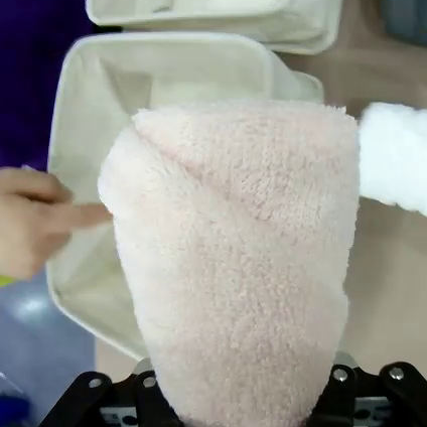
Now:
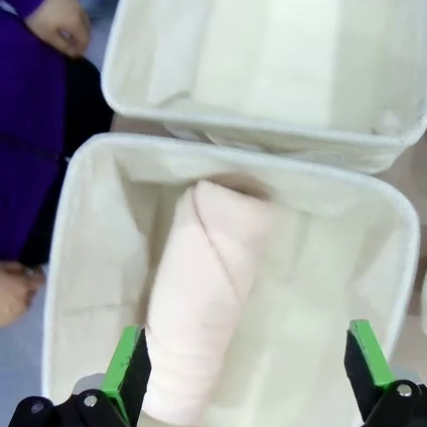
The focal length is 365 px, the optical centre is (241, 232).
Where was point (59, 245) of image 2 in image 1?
[58, 117]
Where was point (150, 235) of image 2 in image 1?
hidden
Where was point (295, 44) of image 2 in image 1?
out of view
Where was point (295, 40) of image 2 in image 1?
out of view
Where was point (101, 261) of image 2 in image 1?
[94, 133]
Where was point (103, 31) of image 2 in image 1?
out of view
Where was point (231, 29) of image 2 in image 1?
out of view
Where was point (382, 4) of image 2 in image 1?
out of view
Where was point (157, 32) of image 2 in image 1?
out of view
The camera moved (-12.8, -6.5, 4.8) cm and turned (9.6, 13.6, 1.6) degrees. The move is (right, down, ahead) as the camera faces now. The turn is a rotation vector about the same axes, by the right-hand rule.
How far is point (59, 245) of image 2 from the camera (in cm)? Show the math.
In image 1: (58, 117)
Lens distortion: too large to triangulate
Depth: about 23.0 cm
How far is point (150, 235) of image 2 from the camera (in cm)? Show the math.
In image 1: hidden, so can't triangulate
Depth: about 32.9 cm
